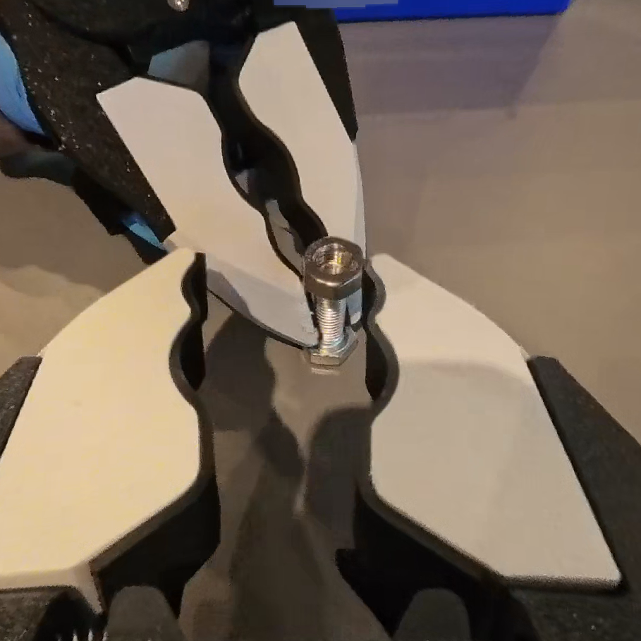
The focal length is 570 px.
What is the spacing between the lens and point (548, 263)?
0.22m

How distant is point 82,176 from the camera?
0.760 feet

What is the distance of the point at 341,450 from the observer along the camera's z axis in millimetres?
173

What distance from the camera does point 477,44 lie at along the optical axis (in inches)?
11.96

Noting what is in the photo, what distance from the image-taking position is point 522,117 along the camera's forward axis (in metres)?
0.27

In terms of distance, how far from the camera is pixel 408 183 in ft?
0.79

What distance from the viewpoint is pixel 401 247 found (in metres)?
0.22

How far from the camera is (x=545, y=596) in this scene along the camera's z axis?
0.06 meters

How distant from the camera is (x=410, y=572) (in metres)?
0.07

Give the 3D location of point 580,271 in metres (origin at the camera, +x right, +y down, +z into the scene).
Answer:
(0.096, -0.019, 0.217)
